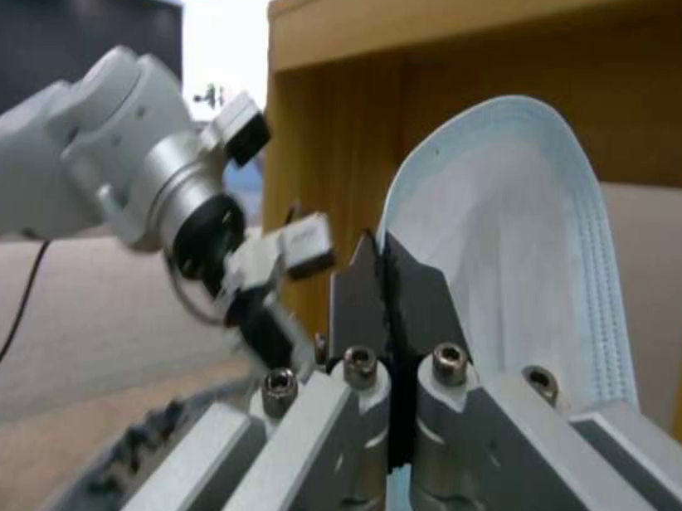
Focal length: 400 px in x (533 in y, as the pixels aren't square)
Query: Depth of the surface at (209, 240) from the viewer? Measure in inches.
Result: 13.9 in
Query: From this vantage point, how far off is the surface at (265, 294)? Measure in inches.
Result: 12.6 in
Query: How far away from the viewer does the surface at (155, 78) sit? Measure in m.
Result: 0.378 m
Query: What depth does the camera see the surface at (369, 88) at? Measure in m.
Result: 0.907 m
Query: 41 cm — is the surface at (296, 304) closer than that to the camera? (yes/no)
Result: No
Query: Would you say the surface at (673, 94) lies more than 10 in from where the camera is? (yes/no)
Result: Yes
